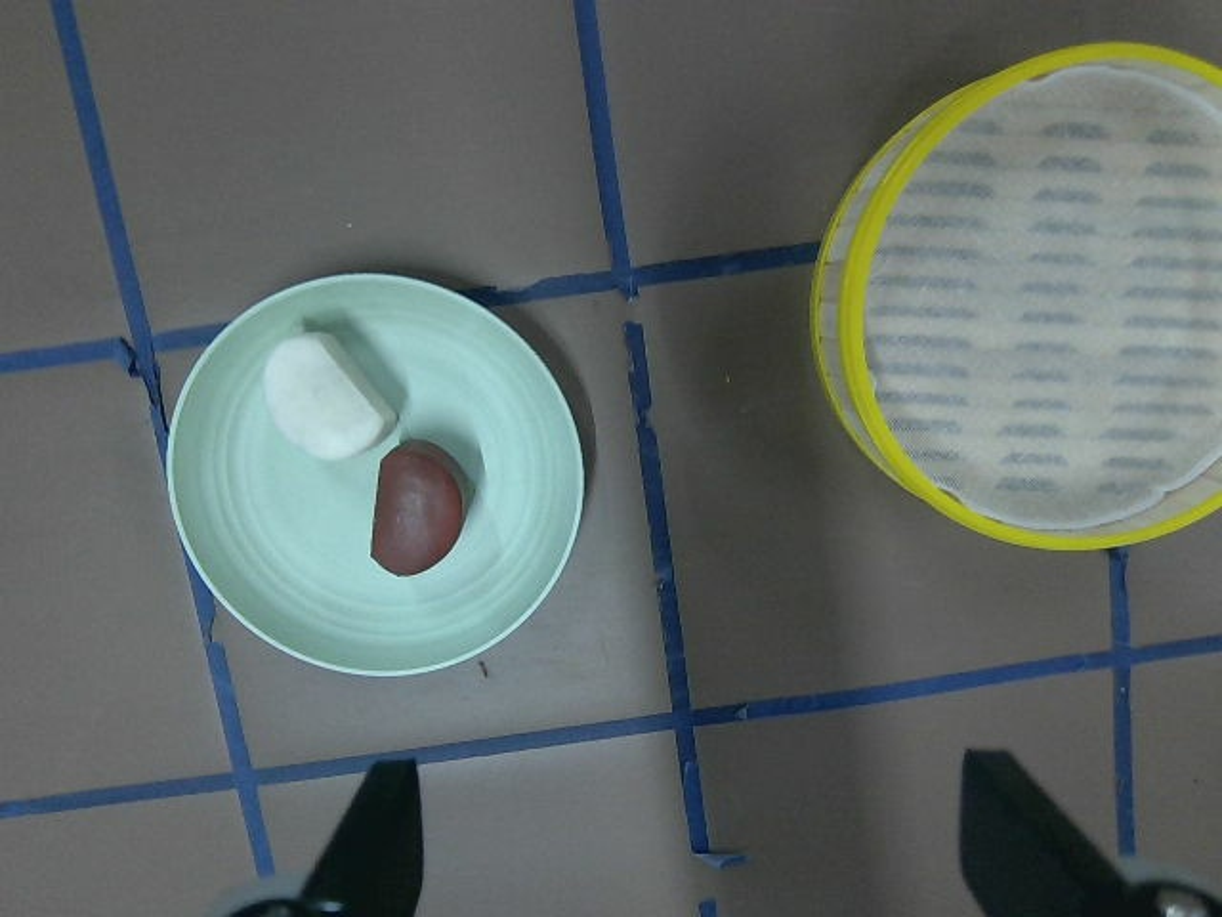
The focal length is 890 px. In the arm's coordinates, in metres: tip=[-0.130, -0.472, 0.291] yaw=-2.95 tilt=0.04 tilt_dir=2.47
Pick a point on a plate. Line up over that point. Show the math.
Plate: at (273, 520)
Spot straight below the gripper: (627, 487)
Gap right in the image ~ -0.181 m
Gap up in the image ~ -0.010 m
Image right, in the arm's axes = (cos(yaw), sin(yaw)) = (cos(-2.95), sin(-2.95)) = (-0.982, -0.190)
Image up, in the arm's axes = (-sin(yaw), cos(yaw)) = (0.190, -0.982)
Move = gap right * image right + gap up * image up = -0.181 * (-0.982, -0.190) + (-0.010) * (0.190, -0.982) = (0.176, 0.044) m
Goal = tip + move = (-0.130, -0.472) + (0.176, 0.044) = (0.046, -0.428) m
Length of the move = sqrt(0.176**2 + 0.044**2) = 0.181 m
Lined up before the move (within 0.02 m)? 0.181 >= 0.02, so no
